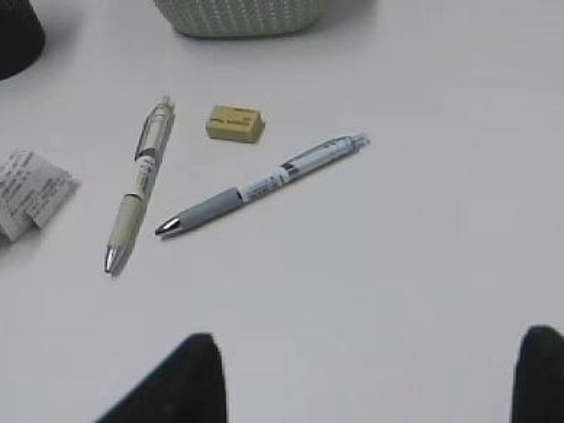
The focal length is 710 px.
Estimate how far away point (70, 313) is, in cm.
39.2
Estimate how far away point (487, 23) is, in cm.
52.9
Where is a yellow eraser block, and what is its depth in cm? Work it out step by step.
Pixel: (228, 122)
Endpoints: (208, 120), (263, 127)
Span in the image = √((263 − 208)² + (127 − 120)²) = 55 px
True span ≈ 3.6 cm
Depth = focal length × true span ÷ span in the image = 710 × 3.6 ÷ 55 = 46.5 cm
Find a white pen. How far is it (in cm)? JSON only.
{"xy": [148, 155], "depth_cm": 45.2}
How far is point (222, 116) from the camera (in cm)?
46.7
